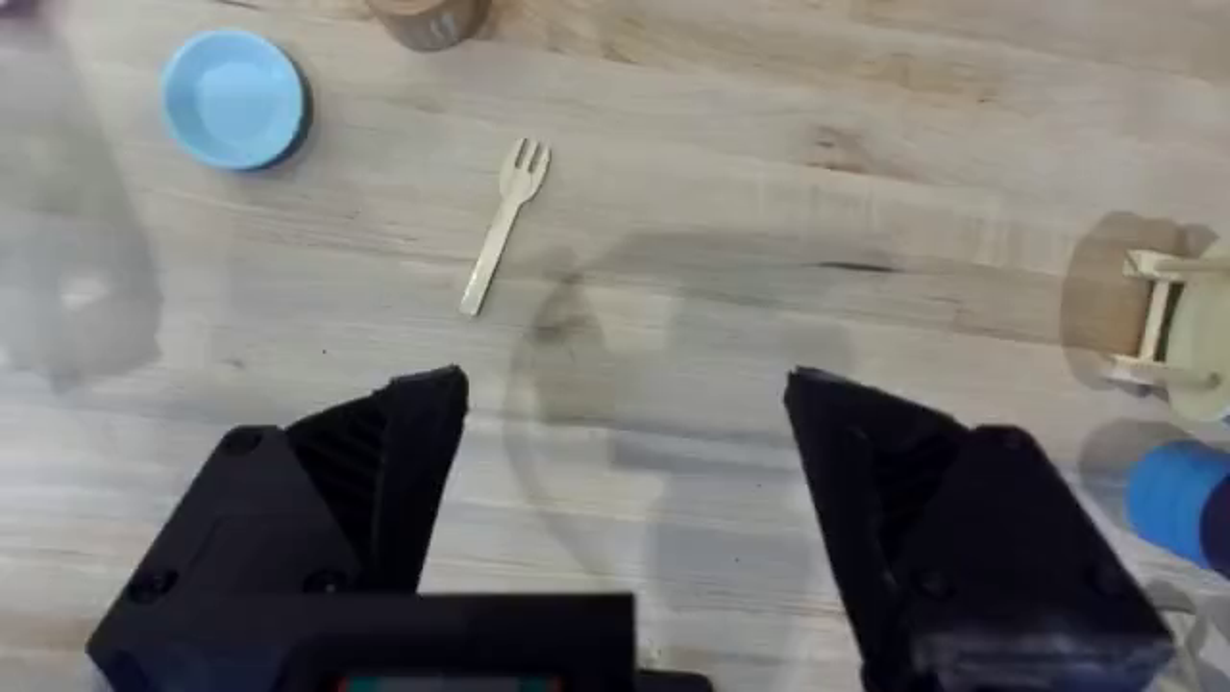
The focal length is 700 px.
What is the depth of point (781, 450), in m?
0.452
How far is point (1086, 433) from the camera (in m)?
0.464
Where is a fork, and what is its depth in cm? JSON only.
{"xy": [527, 162], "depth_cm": 42.5}
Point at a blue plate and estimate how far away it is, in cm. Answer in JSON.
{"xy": [233, 87], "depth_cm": 41.1}
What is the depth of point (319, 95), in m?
0.418
